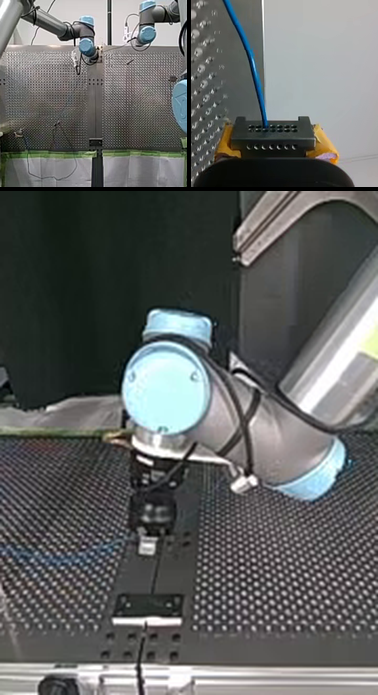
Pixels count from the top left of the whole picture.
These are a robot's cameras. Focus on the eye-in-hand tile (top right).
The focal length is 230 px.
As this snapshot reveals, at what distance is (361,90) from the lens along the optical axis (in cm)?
117.3

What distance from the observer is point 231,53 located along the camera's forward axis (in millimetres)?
264

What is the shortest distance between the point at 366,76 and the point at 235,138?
1.107 m

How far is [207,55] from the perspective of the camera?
0.259m

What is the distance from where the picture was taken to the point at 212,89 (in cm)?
28.0

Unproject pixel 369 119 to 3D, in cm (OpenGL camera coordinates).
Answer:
(45.1, -13.9, -127.9)

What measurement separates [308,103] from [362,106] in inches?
11.47

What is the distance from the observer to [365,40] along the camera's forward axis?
1044 mm

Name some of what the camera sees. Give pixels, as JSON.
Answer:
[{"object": "cable", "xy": [253, 62]}]

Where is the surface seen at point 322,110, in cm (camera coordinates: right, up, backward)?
(19.1, -8.4, -117.9)

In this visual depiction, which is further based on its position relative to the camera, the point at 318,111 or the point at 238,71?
the point at 318,111

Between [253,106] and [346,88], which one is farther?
[346,88]

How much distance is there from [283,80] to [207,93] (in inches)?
30.22

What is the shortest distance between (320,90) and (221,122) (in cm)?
85.1

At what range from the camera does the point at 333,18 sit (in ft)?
3.136

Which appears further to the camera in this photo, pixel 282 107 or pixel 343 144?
pixel 343 144

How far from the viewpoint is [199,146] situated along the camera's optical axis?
31.9cm

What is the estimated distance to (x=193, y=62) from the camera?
0.260 m
